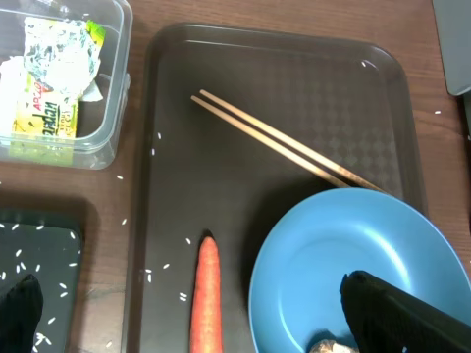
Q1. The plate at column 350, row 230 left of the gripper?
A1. no

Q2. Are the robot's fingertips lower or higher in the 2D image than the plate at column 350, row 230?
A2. lower

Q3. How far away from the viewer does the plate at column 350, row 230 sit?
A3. 31.3 cm

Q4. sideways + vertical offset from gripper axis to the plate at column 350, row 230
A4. right 15.6 cm, down 11.3 cm

